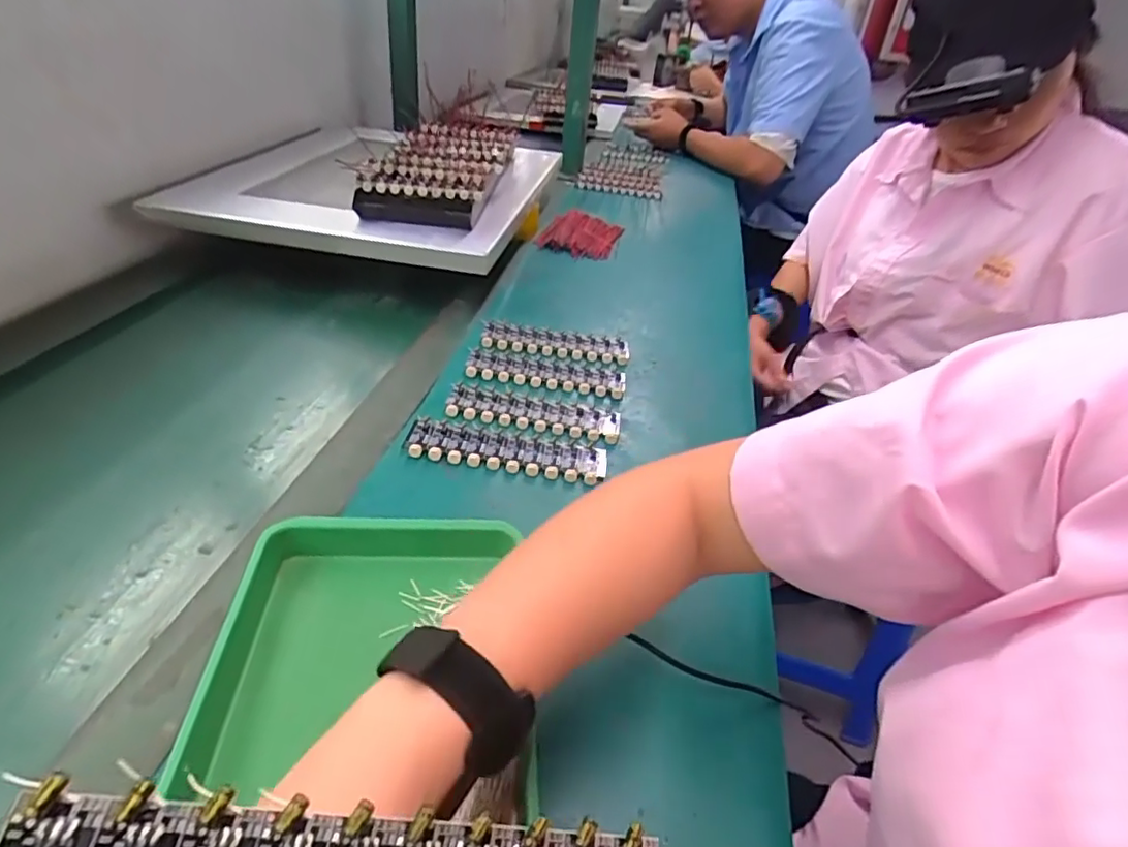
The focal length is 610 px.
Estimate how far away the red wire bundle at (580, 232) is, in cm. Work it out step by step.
Edge pixels: (545, 227), (615, 246)
Real size ≈ 10.9 cm
Apparent size = √((615 - 545)² + (246 - 227)²) = 73 px
Distance = focal length · real size / apparent size = 610 · 10.9 / 73 = 91.1 cm
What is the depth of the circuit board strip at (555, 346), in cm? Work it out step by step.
Edge pixels: (481, 333), (629, 353)
Real size ≈ 15.8 cm
Apparent size = √((629 - 481)² + (353 - 333)²) = 149 px
Distance = focal length · real size / apparent size = 610 · 15.8 / 149 = 64.7 cm
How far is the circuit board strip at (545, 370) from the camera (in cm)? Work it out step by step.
Edge pixels: (466, 361), (626, 385)
Real size ≈ 15.8 cm
Apparent size = √((626 - 466)² + (385 - 361)²) = 162 px
Distance = focal length · real size / apparent size = 610 · 15.8 / 162 = 59.5 cm
